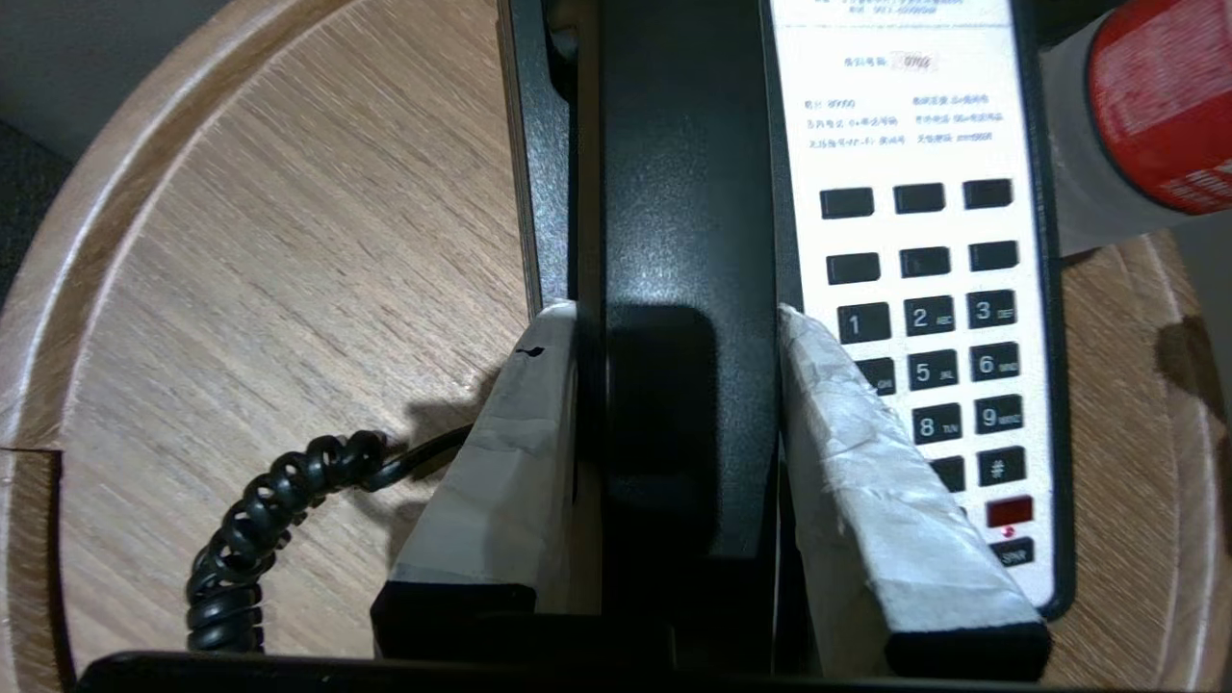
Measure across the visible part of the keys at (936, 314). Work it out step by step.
Actual size ≈ 1.4 cm
Opposite edges: (906, 318), (953, 313)
Apparent size = √((953 - 906)² + (318 - 313)²) = 47 px
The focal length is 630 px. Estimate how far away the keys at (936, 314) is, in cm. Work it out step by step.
Distance = focal length × actual size / apparent size = 630 × 1.4 / 47 = 18.8 cm
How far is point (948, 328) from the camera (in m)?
0.176
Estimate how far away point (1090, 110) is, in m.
0.172
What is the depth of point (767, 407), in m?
0.096
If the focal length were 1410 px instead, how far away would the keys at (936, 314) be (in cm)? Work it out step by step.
Distance = focal length × actual size / apparent size = 1410 × 1.4 / 47 = 42.0 cm
